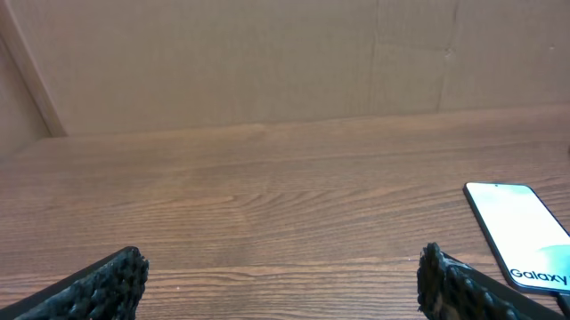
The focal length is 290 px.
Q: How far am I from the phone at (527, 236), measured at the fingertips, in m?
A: My estimate: 0.31m.
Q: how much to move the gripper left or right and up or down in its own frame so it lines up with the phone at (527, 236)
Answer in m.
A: You'd move 0.24m right and 0.12m down.
